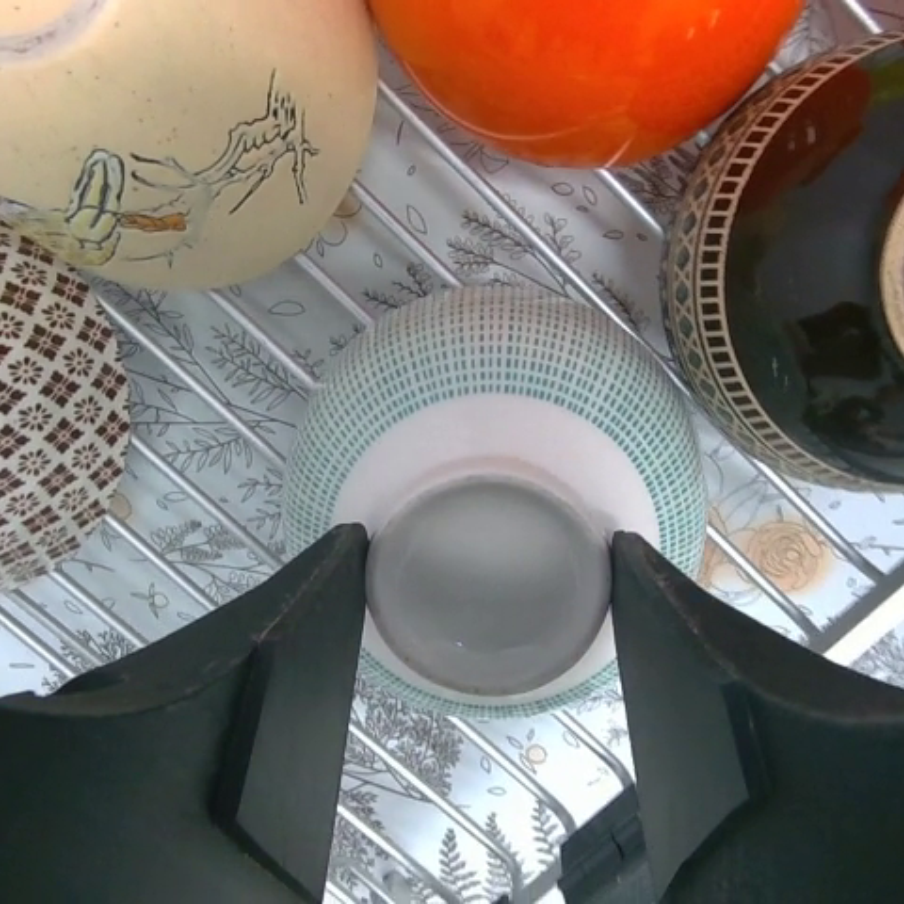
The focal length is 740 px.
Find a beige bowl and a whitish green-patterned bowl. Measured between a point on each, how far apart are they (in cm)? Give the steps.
Beige bowl: pixel (172, 142), depth ≈ 14.3 cm
Whitish green-patterned bowl: pixel (494, 428), depth ≈ 14.4 cm
Gap in the image plane ≈ 8.4 cm
Depth gap = 14.4 − 14.3 = 0.1 cm
Total distance = √(gap in the image plane² + depth gap²) = √(8.4² + 0.1²) = 8.4 cm
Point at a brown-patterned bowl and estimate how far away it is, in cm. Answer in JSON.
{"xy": [12, 347], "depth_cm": 17.0}
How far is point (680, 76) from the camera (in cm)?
15.5
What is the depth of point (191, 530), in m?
0.256
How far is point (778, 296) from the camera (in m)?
0.151
